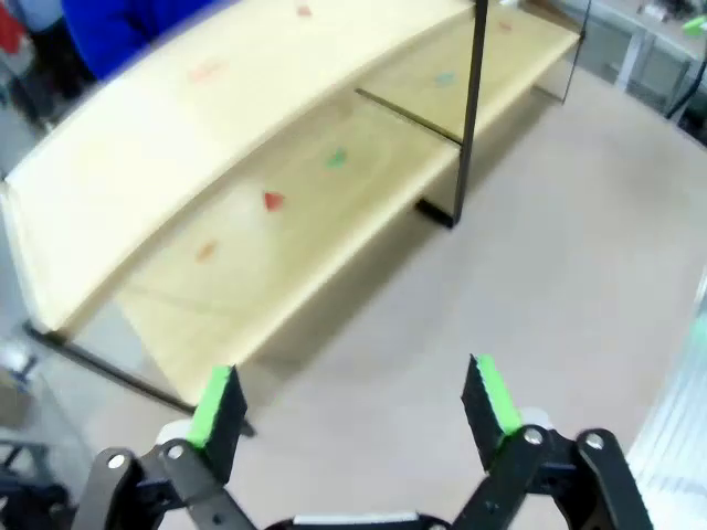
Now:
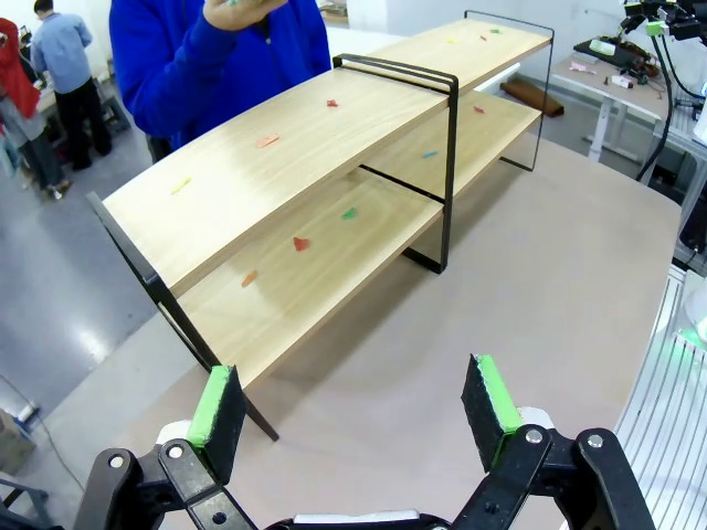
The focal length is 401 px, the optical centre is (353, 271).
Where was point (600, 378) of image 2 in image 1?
[634, 371]
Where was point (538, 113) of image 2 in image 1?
[576, 36]
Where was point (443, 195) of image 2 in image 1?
[461, 135]
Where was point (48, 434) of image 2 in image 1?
[45, 383]
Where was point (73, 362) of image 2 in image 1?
hidden
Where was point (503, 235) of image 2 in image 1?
[530, 181]
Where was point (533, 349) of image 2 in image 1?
[560, 331]
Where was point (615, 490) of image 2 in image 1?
on the gripper
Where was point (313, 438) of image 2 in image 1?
[295, 435]
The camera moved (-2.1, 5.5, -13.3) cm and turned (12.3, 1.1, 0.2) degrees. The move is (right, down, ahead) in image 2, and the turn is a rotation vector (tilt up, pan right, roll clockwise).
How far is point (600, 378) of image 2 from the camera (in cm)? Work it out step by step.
Same point in image 1: (634, 371)
Lens distortion: too large to triangulate
Depth ~ 53.7 cm
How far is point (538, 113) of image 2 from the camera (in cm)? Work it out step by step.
Same point in image 1: (576, 36)
Lens distortion: too large to triangulate
Depth ~ 76.5 cm
